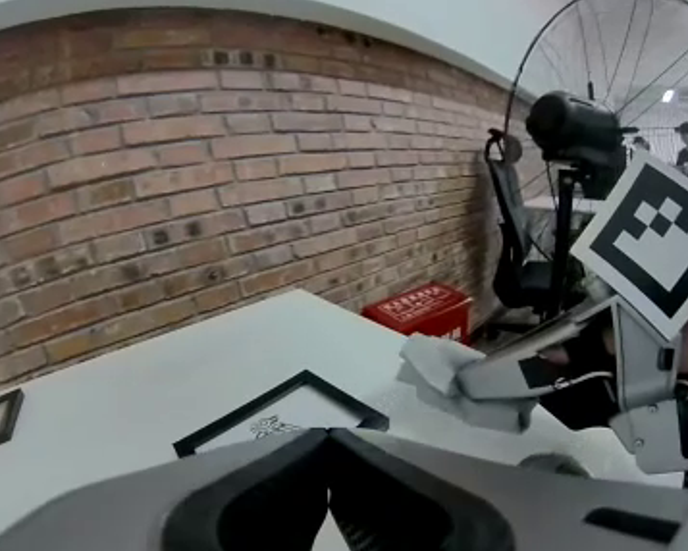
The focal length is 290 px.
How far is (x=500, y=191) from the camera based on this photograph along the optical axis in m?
1.135

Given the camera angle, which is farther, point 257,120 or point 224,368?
point 257,120

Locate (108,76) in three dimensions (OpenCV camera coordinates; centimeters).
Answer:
(-49.7, -44.1, 44.6)

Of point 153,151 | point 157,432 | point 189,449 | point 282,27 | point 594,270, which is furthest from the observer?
point 282,27

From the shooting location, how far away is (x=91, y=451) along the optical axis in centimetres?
19.5

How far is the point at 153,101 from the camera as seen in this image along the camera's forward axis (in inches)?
20.44

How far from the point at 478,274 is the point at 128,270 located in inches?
61.70

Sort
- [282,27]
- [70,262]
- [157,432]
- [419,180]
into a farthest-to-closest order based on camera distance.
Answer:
[419,180], [282,27], [70,262], [157,432]

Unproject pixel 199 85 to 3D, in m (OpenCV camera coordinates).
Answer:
(-0.335, -0.456, 0.575)

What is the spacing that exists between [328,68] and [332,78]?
0.031 metres

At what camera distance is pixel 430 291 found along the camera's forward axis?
3.478 feet

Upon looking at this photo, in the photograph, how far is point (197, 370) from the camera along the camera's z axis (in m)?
0.329

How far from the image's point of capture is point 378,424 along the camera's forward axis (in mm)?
217

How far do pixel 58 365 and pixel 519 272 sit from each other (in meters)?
1.700

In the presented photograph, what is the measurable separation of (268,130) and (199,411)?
27.17 inches

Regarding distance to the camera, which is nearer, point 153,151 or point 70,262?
point 70,262

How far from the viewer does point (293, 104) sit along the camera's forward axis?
734mm

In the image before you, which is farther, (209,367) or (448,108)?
(448,108)

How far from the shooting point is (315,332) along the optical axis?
0.402m

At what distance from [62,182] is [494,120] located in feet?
6.131

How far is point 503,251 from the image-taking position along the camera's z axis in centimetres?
136.0

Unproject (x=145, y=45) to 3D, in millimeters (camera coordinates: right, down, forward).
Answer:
(-437, -531, 475)

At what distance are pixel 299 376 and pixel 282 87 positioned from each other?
0.754 meters
